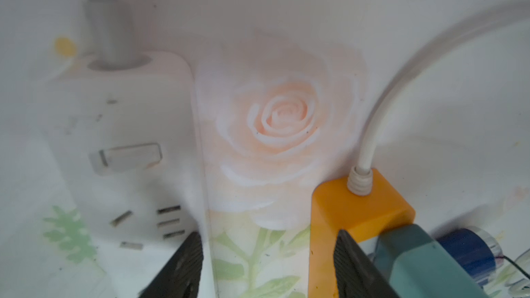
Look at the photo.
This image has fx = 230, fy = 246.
- jaw alignment to the flat white power strip near <120, 129>: Left: 2 inches, up: 2 inches.
- the orange plastic power strip near <358, 205> L/R of the gripper: Right.
